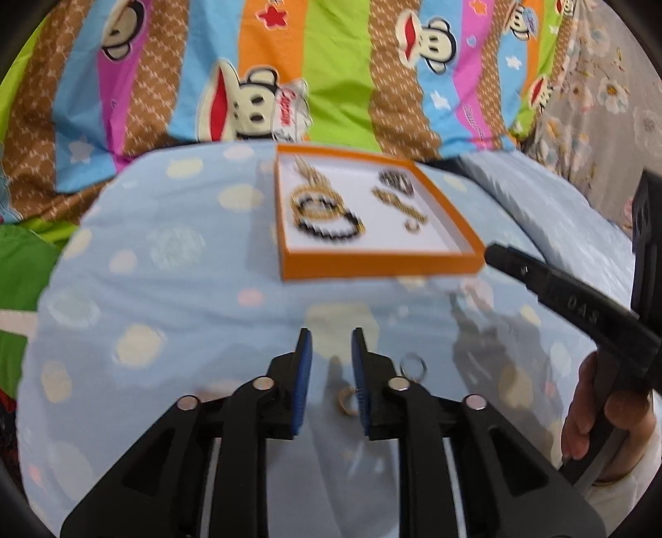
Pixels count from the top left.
distance from camera to the point at <249, 344>? Tell me briefly.
Close to 0.155 m.
distance from camera to the point at <512, 114>? Tell me briefly.
Close to 0.589 m.
distance from camera to the point at <295, 115>? Tell me briefly.
Close to 0.420 m.
